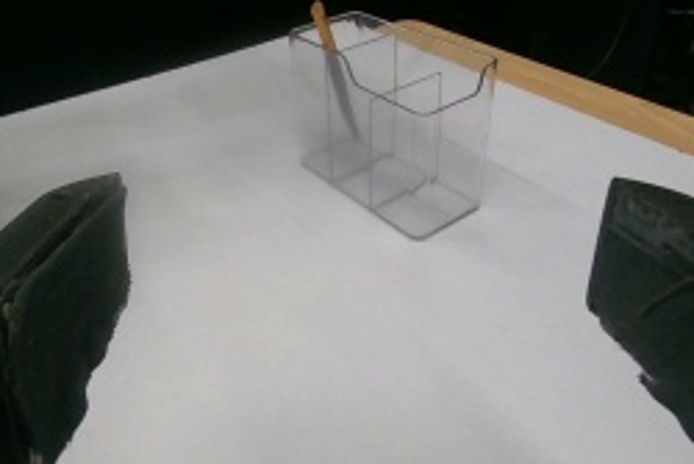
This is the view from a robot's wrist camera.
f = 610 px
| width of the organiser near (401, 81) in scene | 0.116 m |
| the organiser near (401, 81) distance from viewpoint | 0.399 m |
